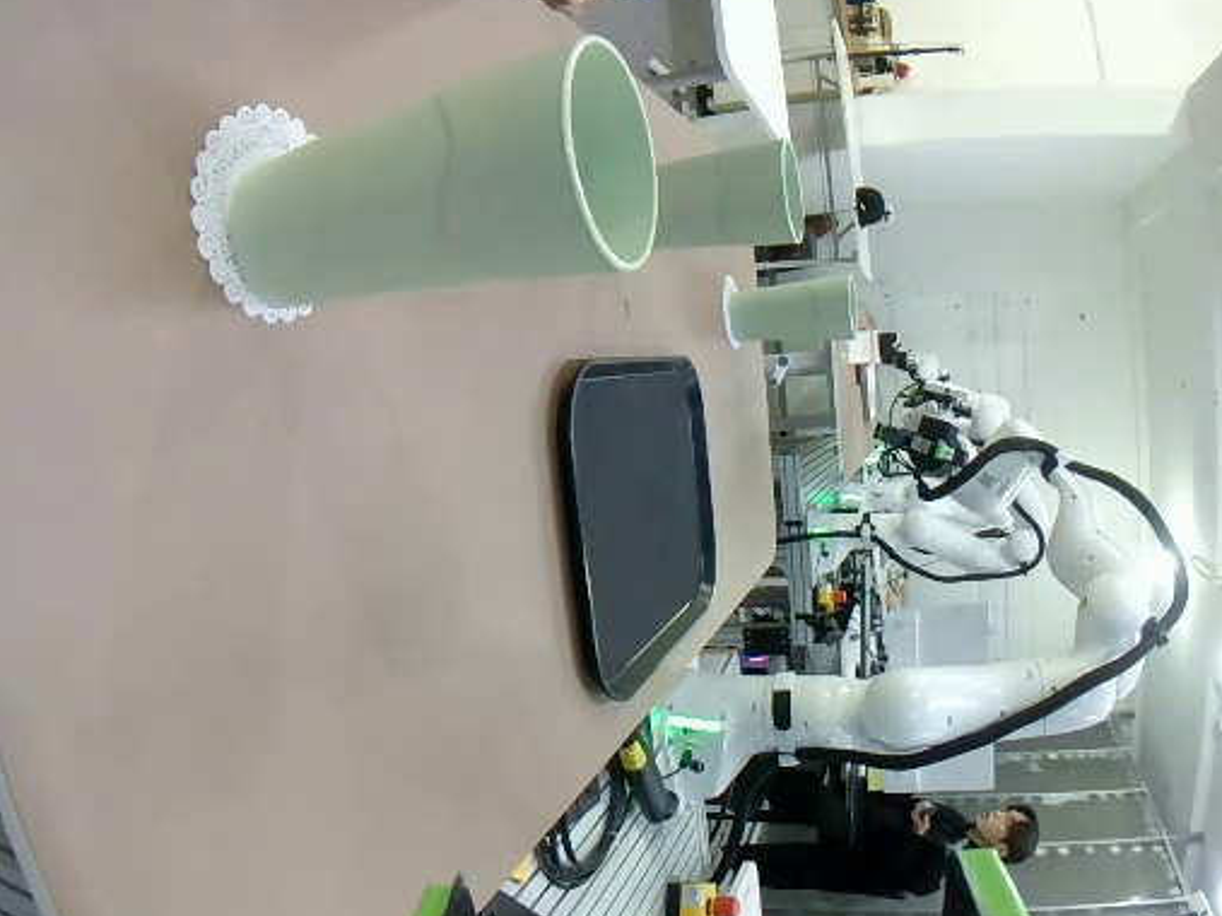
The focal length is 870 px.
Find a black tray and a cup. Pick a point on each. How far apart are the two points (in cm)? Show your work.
Black tray: at (630, 415), depth ≈ 68.6 cm
Cup: at (519, 174), depth ≈ 25.1 cm
Gap in the image plane ≈ 1.4 cm
Depth gap = 68.6 - 25.1 = 43.5 cm
Straight-line distance = √(gap in the image plane² + depth gap²) = √(1.4² + 43.5²) = 43.5 cm
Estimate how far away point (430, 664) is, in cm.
44.0
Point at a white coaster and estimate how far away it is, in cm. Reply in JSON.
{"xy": [261, 133], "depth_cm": 29.2}
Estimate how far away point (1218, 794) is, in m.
3.75
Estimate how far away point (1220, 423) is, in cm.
358.0
